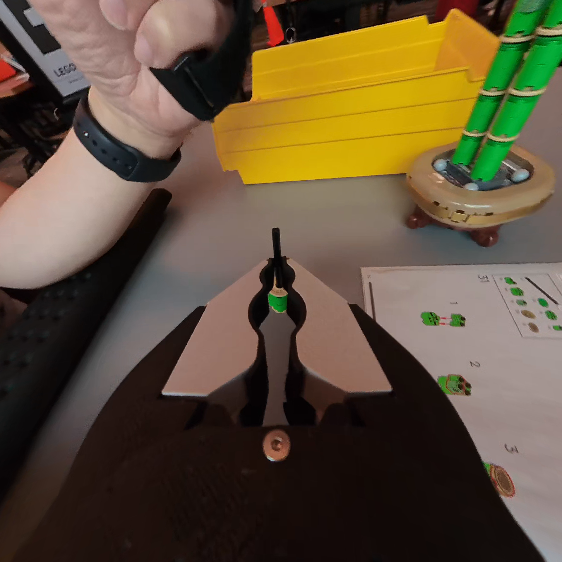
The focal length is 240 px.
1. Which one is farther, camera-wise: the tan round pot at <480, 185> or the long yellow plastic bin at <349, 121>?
The long yellow plastic bin
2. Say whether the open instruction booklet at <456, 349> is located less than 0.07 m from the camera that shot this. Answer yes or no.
No
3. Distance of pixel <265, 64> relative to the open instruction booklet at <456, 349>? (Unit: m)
Roughly 0.471 m
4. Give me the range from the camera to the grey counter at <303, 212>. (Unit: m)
Roughly 0.285 m
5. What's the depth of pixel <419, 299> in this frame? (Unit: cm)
Roughly 19.5 cm
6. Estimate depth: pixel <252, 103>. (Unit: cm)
Roughly 24.5 cm
